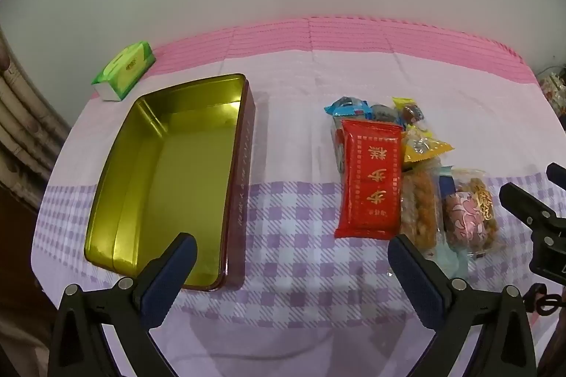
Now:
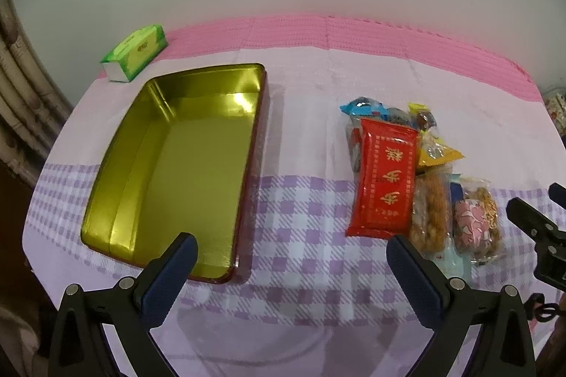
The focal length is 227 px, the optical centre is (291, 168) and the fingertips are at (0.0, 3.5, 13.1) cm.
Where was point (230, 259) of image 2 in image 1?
[221, 266]
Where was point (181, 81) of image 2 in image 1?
[171, 96]
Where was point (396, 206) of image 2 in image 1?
[383, 205]
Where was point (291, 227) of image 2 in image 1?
[280, 233]
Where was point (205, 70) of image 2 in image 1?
[191, 84]
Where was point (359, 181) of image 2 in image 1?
[345, 183]
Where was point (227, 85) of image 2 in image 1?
[212, 97]
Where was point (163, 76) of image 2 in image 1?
[152, 93]
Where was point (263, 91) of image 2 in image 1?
[245, 100]
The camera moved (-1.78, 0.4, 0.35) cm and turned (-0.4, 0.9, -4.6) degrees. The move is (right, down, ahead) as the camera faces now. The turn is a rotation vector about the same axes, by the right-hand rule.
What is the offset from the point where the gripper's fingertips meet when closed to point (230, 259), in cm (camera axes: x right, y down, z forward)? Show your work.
In image 1: (221, 266)
Lens distortion: too large to triangulate
Estimated depth ≈ 14.0 cm
Right of the camera ≈ -4.0 cm
Down from the camera ≈ 6.1 cm
Offset = (right, down, depth) - fingertips = (-4.0, 6.1, 14.0) - (0.0, 3.5, 13.1) = (-4.0, 2.6, 0.9) cm
Would closing now pinch that exact spot? no
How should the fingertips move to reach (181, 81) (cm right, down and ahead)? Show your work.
In image 1: (171, 96)
Lens distortion: too large to triangulate
Estimated depth ≈ 26.2 cm
Right of the camera ≈ -14.7 cm
Down from the camera ≈ -11.7 cm
Offset = (right, down, depth) - fingertips = (-14.7, -11.7, 26.2) - (0.0, 3.5, 13.1) = (-14.7, -15.2, 13.1) cm
Would closing now pinch that exact spot? no
